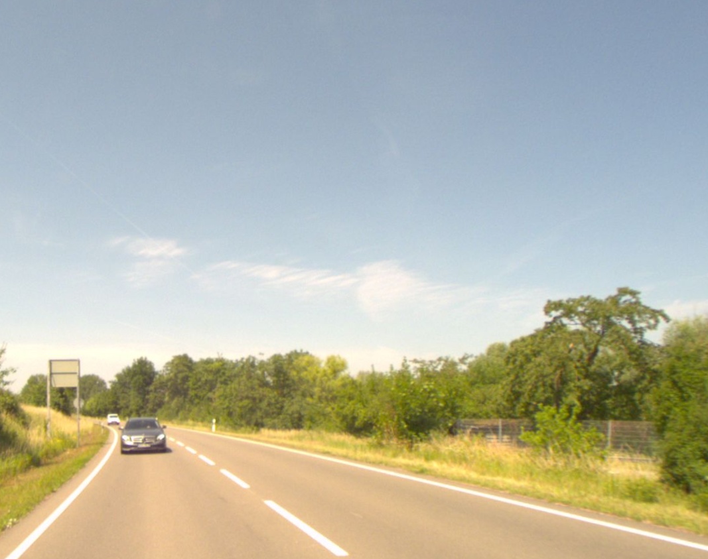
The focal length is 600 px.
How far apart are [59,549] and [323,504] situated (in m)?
4.75

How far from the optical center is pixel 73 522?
813 centimetres

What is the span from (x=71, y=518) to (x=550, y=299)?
26.6m

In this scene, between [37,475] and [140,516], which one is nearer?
[140,516]

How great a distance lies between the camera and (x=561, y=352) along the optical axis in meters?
31.1

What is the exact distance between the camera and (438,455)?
18.7 m

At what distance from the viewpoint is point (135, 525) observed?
8.11 metres

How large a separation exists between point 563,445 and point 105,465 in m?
12.8

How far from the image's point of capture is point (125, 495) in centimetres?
1104

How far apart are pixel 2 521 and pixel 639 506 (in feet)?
33.9

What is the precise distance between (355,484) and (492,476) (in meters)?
4.41

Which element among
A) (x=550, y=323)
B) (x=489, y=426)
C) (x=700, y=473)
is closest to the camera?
(x=700, y=473)

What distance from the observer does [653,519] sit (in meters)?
9.32

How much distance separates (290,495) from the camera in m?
11.2

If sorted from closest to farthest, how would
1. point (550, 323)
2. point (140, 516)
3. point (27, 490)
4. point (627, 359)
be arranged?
point (140, 516) < point (27, 490) < point (627, 359) < point (550, 323)

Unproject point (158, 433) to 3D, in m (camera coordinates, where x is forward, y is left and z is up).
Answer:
(22.56, 7.64, -5.83)

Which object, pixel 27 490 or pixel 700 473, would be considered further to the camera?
pixel 27 490

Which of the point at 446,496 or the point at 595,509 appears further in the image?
the point at 446,496

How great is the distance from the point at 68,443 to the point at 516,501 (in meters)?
24.8

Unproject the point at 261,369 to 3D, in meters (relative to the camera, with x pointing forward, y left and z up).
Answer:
(68.49, 10.52, -9.63)

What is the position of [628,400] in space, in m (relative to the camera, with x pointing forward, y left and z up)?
(31.79, -11.62, -5.77)

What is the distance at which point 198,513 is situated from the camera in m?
8.98

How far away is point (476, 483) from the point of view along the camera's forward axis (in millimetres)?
12943
